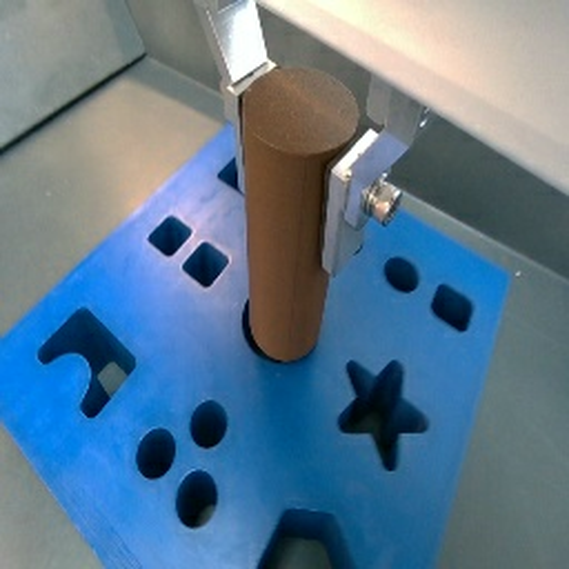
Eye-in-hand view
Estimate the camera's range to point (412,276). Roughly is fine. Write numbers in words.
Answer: two hundred twenty-seven millimetres
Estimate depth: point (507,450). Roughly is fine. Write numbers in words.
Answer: two hundred nineteen millimetres
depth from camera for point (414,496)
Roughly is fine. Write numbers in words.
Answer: one hundred fifty-seven millimetres
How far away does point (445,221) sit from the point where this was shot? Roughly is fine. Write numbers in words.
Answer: three hundred fourteen millimetres
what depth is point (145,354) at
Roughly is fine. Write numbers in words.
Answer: one hundred eighty-nine millimetres
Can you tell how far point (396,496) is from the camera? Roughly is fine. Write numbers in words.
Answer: one hundred fifty-seven millimetres
